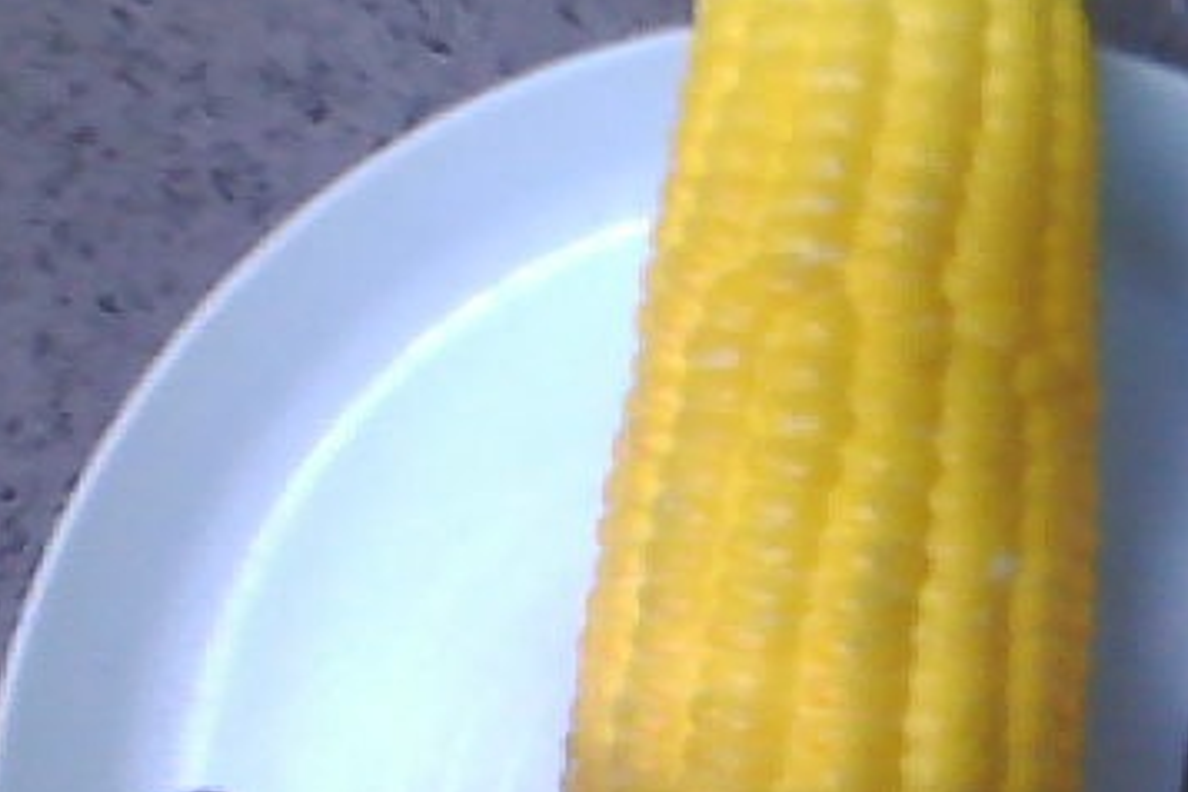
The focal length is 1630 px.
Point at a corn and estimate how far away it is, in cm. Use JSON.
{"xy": [826, 723], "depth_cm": 13.3}
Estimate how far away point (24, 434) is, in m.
0.218
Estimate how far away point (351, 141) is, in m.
0.214
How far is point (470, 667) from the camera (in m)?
0.195
